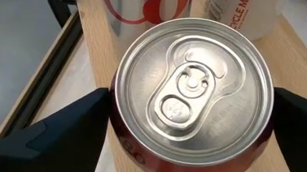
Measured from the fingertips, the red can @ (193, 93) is 0.017 metres away.
